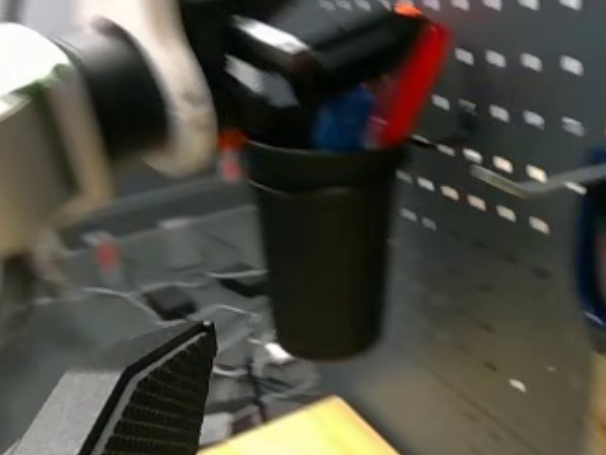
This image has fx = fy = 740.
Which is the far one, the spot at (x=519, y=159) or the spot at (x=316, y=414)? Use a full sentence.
Of the spot at (x=519, y=159) and the spot at (x=316, y=414), the more distant from the viewpoint is the spot at (x=316, y=414).
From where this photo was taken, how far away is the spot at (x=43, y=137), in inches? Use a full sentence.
Judging by eye, the spot at (x=43, y=137) is 9.8 in from the camera.
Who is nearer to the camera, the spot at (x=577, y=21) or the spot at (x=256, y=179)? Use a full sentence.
When the spot at (x=577, y=21) and the spot at (x=256, y=179) are compared by distance to the camera, the closer is the spot at (x=577, y=21).
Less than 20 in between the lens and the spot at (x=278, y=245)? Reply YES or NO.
YES
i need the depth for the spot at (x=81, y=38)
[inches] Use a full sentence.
The spot at (x=81, y=38) sits 10.5 in from the camera.
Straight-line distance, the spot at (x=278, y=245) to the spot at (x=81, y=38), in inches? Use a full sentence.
From the spot at (x=278, y=245) to the spot at (x=81, y=38) it is 4.8 in.
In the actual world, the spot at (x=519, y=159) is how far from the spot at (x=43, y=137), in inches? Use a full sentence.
The segment joining the spot at (x=519, y=159) and the spot at (x=43, y=137) has a length of 7.0 in.
